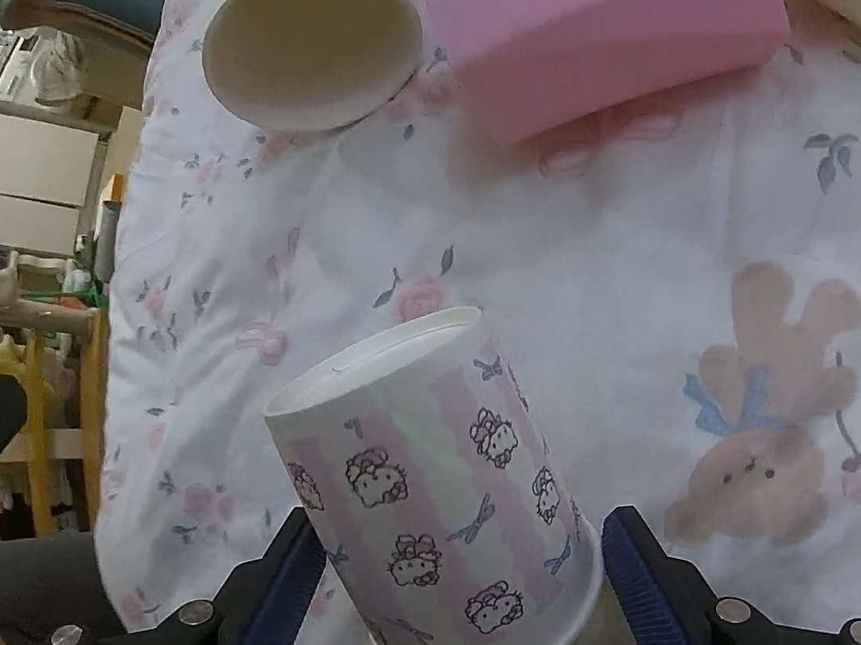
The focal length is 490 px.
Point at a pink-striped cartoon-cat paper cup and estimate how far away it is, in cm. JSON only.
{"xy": [442, 511], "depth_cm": 8.3}
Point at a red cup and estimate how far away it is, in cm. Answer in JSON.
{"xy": [318, 36], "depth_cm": 15.2}
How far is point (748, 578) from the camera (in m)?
0.104
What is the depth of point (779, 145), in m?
0.106
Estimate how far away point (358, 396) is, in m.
0.079
